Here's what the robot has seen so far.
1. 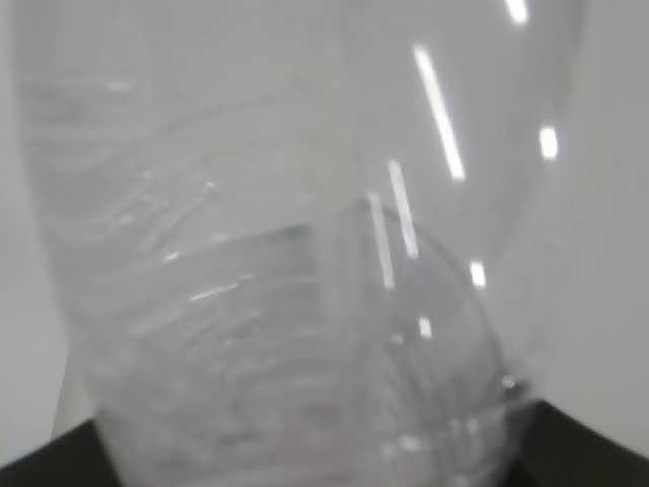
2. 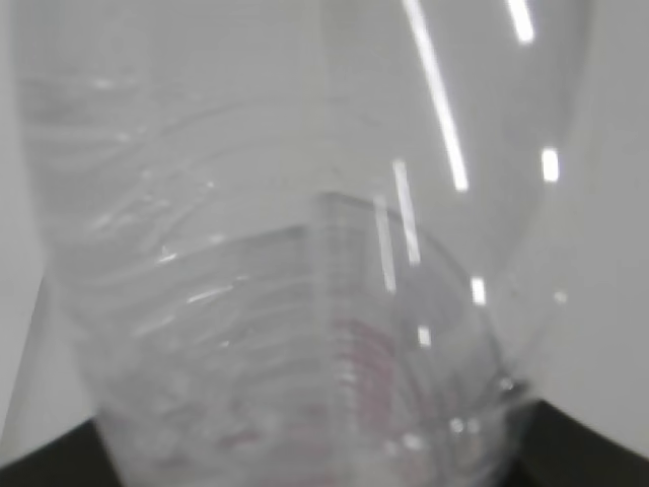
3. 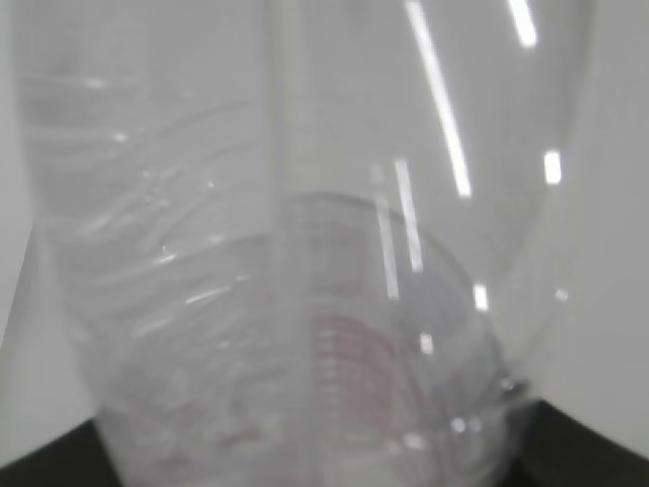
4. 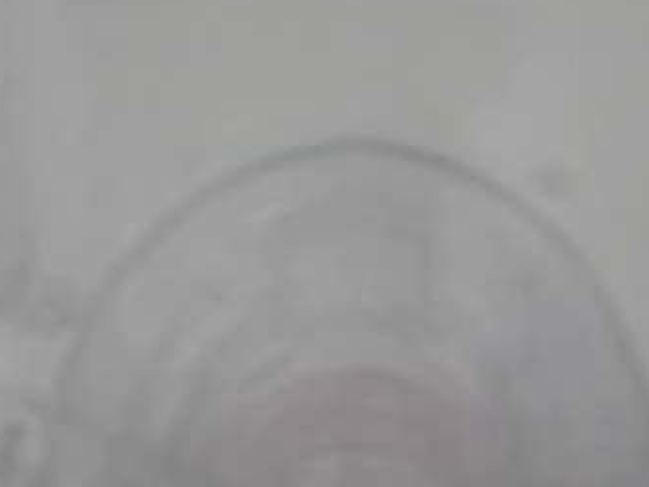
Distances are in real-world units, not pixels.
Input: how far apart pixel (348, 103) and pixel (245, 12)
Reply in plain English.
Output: Somewhere around 46 millimeters.
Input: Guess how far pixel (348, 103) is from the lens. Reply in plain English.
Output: Estimated at 325 millimeters.
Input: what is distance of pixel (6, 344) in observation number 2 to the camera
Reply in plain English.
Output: Somewhere near 421 millimeters.
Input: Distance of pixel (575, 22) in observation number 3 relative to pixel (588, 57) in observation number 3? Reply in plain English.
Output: Roughly 40 millimeters.
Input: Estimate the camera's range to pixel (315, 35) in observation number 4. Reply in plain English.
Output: 316 millimeters.
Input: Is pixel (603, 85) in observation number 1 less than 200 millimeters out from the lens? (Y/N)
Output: N
